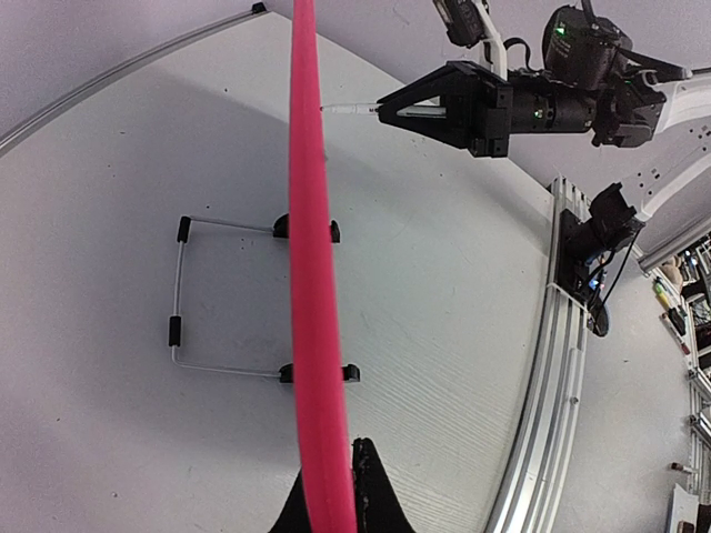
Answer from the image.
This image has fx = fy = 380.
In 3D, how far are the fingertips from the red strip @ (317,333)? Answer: Looks like 5.4 centimetres.
